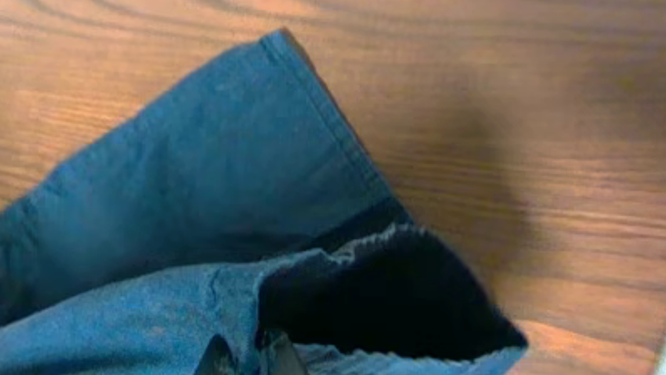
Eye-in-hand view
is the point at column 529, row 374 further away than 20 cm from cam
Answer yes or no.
Yes

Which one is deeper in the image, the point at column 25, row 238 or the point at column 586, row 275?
The point at column 25, row 238

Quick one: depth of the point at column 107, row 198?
40.7 cm

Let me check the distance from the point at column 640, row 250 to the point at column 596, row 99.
9.1 cm

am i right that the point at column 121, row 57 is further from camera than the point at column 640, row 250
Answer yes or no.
Yes

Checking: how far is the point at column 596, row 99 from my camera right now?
35.1 cm

